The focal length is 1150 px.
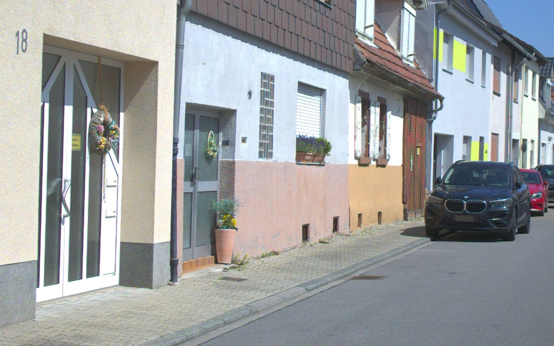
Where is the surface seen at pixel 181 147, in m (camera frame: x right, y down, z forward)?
(-1.08, -0.28, 13.04)

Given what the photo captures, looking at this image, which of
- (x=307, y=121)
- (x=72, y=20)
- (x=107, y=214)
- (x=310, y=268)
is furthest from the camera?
(x=307, y=121)

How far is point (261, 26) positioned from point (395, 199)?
11.1 meters

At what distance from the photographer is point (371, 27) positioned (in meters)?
24.8

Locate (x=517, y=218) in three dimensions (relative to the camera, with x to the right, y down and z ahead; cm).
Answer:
(478, 90, 2291)

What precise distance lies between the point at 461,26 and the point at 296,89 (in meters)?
17.0

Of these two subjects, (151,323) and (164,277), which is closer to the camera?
(151,323)

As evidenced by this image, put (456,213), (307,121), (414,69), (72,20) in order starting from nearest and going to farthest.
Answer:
(72,20)
(307,121)
(456,213)
(414,69)

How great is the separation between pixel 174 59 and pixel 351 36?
354 inches

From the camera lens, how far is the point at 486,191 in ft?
75.9

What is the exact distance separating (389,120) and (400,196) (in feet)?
7.30

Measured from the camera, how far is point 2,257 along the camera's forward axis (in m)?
9.40

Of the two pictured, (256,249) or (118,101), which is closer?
(118,101)

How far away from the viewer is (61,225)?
37.3 ft

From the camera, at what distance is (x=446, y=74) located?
3202 cm

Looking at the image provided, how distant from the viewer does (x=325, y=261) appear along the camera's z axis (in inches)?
673

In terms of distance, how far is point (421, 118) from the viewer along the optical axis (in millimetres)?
29124

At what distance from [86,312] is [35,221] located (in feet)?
4.15

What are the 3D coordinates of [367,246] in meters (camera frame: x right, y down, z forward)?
(1.58, 1.27, 20.11)

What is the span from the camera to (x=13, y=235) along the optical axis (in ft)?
31.4

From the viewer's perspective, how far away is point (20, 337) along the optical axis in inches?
368

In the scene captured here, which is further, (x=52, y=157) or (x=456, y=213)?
(x=456, y=213)

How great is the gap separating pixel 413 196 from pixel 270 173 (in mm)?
12133
